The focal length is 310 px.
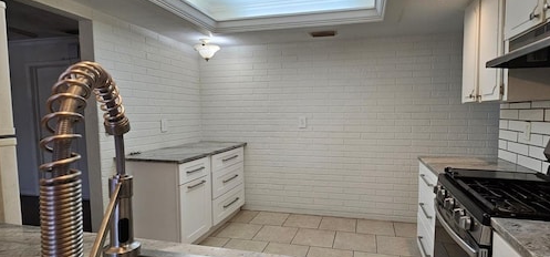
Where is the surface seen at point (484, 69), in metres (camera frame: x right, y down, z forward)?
(1.46, -0.41, 2.09)

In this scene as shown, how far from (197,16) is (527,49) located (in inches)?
99.7

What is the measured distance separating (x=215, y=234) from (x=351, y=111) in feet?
6.58

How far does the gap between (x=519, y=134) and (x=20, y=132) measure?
5.55 m

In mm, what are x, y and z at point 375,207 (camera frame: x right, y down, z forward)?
(1173, 919, 3537)

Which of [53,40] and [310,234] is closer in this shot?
[310,234]

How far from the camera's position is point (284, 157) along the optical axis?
3855 mm

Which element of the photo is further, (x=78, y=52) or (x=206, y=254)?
(x=78, y=52)

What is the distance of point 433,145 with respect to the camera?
130 inches

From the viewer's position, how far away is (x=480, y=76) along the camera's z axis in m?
2.15

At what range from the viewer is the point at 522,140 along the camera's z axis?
2.09 m

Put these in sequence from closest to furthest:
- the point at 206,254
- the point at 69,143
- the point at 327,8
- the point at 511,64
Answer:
the point at 69,143 → the point at 206,254 → the point at 511,64 → the point at 327,8

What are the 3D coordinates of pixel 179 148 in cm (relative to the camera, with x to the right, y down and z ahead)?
(-100, 22, 338)

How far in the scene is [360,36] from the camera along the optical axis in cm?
340

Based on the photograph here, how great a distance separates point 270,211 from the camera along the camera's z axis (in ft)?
12.9

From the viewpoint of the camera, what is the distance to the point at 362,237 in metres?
3.06

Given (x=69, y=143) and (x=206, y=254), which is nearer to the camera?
(x=69, y=143)

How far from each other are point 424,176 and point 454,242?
1046 millimetres

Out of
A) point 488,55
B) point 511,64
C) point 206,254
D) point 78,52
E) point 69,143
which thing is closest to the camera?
point 69,143

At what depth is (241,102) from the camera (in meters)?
3.98

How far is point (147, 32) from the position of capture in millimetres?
3268

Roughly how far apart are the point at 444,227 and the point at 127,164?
2506mm

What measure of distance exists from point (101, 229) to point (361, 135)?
3156 millimetres
